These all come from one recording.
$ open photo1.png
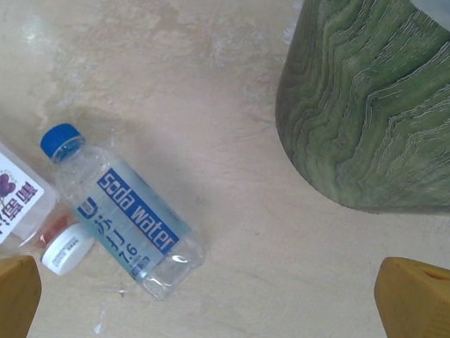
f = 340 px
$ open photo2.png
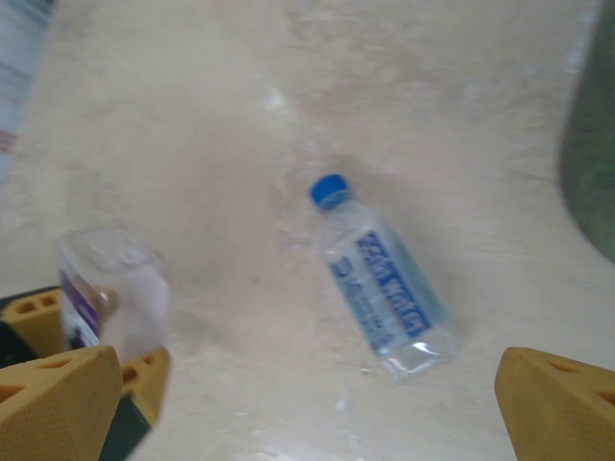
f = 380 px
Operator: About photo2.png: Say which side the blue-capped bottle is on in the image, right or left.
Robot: Right
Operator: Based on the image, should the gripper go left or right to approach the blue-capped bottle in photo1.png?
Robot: Left
